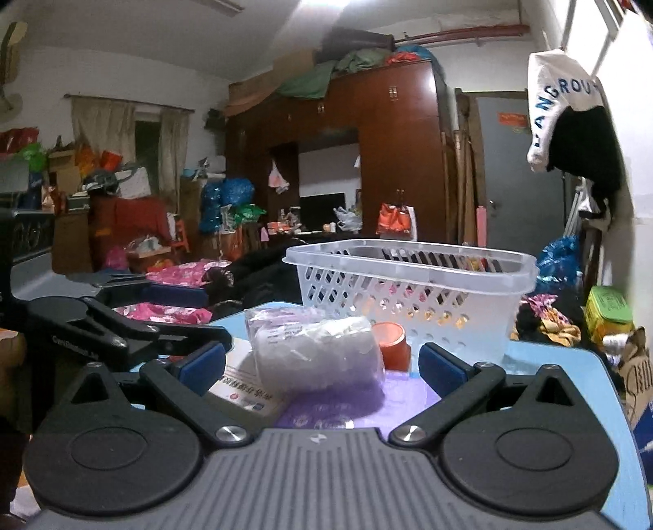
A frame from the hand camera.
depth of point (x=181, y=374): 9.3 centimeters.
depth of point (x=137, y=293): 22.0 centimeters.
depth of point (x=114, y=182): 245.4 centimeters.
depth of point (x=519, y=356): 32.1 centimeters.
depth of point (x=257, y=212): 330.5 centimeters.
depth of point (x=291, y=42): 303.2 centimeters.
